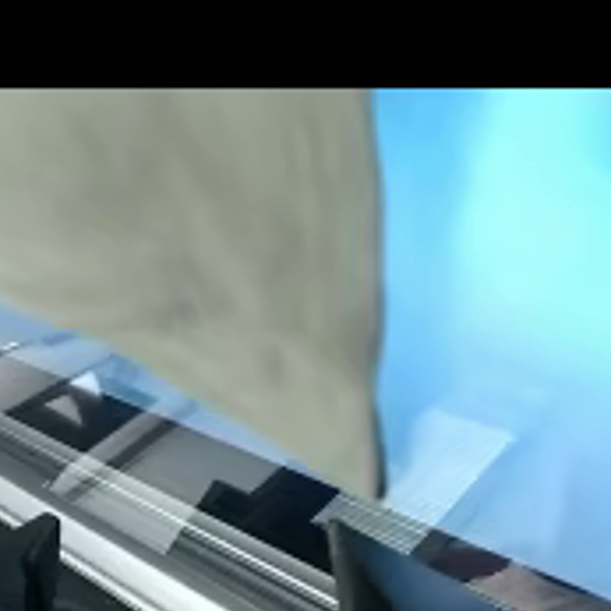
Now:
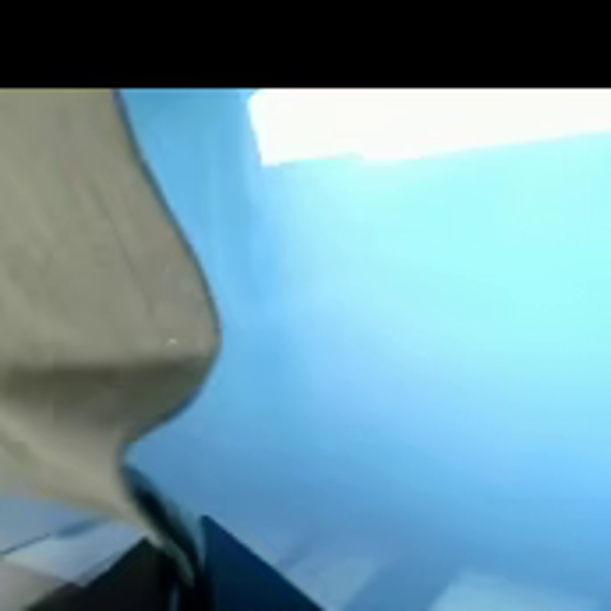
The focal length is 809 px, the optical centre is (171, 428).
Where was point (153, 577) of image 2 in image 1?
on the gripper
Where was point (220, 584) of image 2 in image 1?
on the gripper
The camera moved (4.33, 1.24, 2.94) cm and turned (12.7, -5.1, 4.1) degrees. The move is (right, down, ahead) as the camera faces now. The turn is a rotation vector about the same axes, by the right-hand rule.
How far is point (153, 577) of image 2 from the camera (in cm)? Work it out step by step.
Match in image 1: it moves with the camera, so can't triangulate
Depth ≈ 13.1 cm
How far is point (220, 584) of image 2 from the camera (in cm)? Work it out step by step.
Match in image 1: it moves with the camera, so can't triangulate
Depth ≈ 13.1 cm
